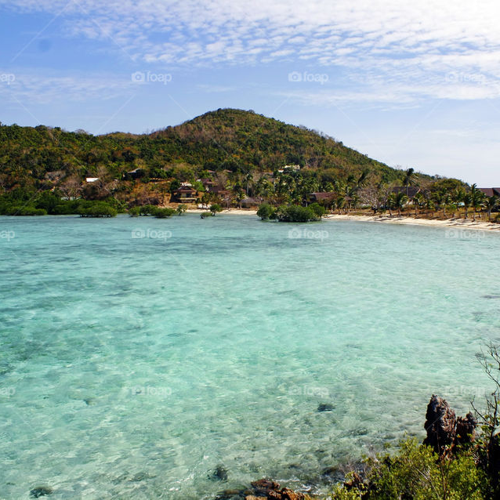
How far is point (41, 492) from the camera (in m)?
6.430
